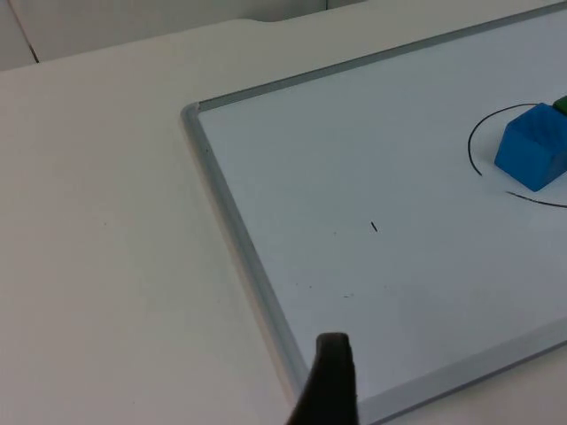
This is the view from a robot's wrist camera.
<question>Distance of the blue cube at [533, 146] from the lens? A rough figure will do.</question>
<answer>~0.48 metres.</answer>
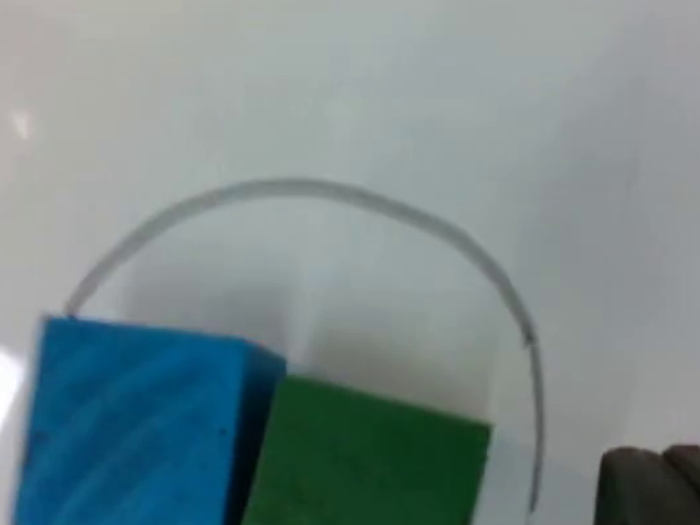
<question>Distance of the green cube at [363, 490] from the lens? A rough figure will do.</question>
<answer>~0.17 metres.</answer>
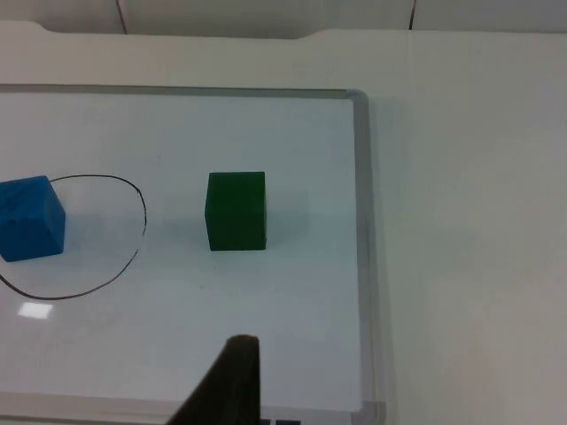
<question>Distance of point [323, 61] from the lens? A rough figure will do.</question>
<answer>~0.67 metres.</answer>
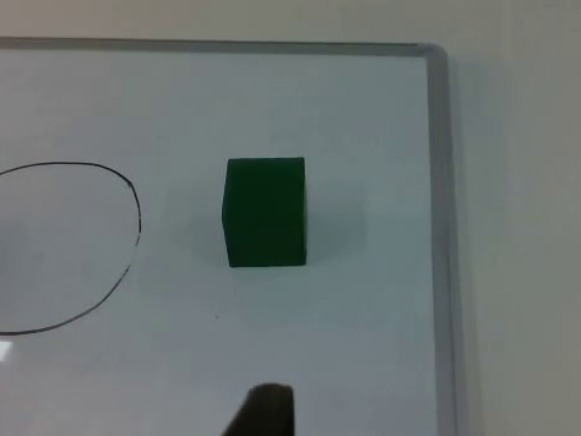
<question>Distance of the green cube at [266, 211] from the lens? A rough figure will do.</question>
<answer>~0.44 metres.</answer>
